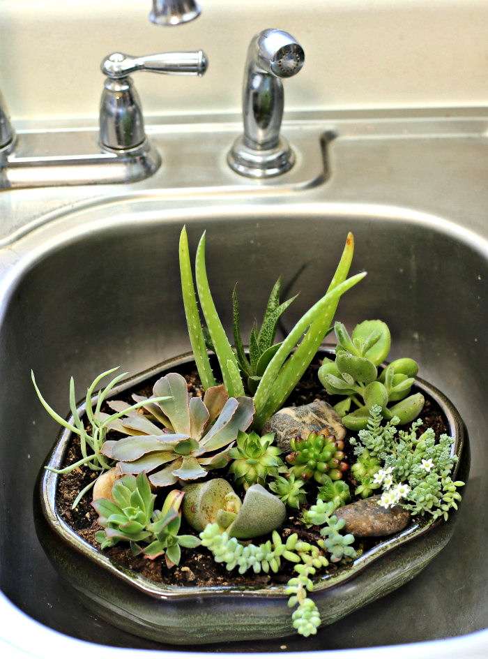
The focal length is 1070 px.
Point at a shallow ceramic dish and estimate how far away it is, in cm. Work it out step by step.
Position in the image: (233, 604)
Edges: (62, 576), (445, 544)
Apparent size = √((445 - 62)² + (576 - 544)²) = 384 px
Physical size ≈ 24.8 cm
Distance from the camera = focal length · physical size / apparent size = 1070 · 24.8 / 384 = 69.1 cm
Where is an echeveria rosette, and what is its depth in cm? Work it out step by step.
Position in the image: (185, 434)
Edges: (118, 466), (251, 401)
Apparent size = √((251 - 118)² + (466 - 401)²) = 148 px
Physical size ≈ 10.1 cm
Distance from the camera = focal length · physical size / apparent size = 1070 · 10.1 / 148 = 73.0 cm
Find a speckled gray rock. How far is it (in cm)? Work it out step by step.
Position in the image: (304, 422)
Edges: (263, 428), (339, 418)
Apparent size = √((339 - 263)² + (428 - 418)²) = 77 px
Physical size ≈ 5.5 cm
Distance from the camera = focal length · physical size / apparent size = 1070 · 5.5 / 77 = 76.4 cm
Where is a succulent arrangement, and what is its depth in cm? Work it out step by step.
Position in the image: (252, 458)
Edges: (56, 472), (447, 437)
Apparent size = √((447 - 56)² + (472 - 437)²) = 393 px
Physical size ≈ 26.8 cm
Distance from the camera = focal length · physical size / apparent size = 1070 · 26.8 / 393 = 73.0 cm
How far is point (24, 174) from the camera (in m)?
0.87
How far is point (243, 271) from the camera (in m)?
0.88
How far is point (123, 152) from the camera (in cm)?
86.2
